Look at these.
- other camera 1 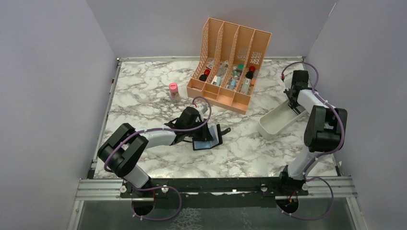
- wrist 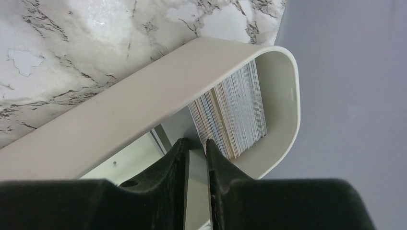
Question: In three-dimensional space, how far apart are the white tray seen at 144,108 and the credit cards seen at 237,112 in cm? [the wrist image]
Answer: about 8 cm

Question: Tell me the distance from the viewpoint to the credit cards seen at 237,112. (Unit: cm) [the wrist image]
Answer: about 16 cm

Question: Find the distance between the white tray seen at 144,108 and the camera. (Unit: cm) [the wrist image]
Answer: about 11 cm

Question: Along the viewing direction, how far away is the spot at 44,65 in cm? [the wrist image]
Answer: about 13 cm

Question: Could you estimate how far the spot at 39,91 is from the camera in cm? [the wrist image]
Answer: about 13 cm

